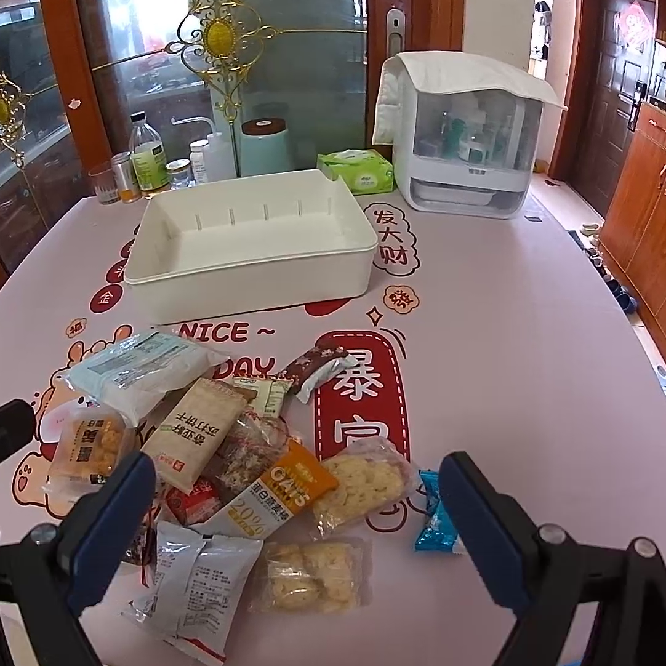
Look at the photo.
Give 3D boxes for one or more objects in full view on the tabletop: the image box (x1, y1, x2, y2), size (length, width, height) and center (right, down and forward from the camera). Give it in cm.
white blue plastic package: [63, 331, 227, 428], [12.6, 11.7, 7.3], [-19.8, 4.3, 36.2] cm
brown candy wrapper: [278, 340, 358, 404], [7.8, 4.7, 2.1], [-1.6, 3.8, 40.7] cm

